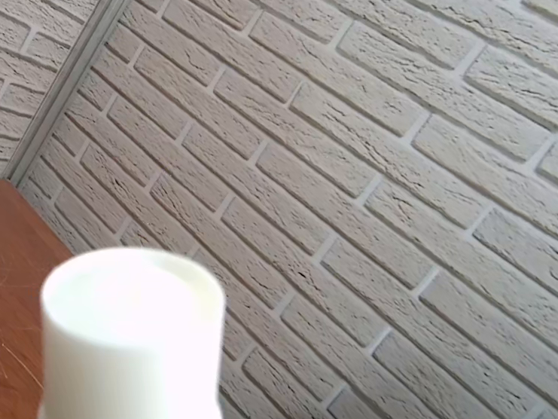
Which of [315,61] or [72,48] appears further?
[72,48]

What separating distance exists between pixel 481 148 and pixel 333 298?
246 millimetres

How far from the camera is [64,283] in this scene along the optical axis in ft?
0.205

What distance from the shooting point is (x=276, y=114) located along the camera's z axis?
2.487ft

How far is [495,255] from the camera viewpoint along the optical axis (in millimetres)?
697

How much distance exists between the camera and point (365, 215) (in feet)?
2.393

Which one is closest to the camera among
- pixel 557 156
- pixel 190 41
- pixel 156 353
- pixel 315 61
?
pixel 156 353

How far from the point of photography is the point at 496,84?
0.691 metres

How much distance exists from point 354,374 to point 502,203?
26.5cm

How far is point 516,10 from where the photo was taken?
0.684 metres

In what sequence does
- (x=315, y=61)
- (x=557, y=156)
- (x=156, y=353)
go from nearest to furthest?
(x=156, y=353) → (x=557, y=156) → (x=315, y=61)

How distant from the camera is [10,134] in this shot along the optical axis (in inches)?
31.83

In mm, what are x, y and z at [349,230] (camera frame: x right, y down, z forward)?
(80, 25, 735)

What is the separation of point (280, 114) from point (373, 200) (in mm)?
165

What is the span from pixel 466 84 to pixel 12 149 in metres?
0.711

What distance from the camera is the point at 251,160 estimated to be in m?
0.768

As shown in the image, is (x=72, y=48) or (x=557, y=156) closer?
(x=557, y=156)

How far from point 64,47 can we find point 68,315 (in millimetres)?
864

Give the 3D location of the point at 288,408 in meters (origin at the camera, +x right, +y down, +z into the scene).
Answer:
(0.001, 0.253, 0.756)

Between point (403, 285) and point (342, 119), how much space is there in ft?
0.698

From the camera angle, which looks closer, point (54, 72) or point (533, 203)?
point (533, 203)

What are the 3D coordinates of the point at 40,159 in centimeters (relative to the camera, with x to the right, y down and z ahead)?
(-44.3, -8.4, 86.6)

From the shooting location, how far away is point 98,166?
2.735 feet
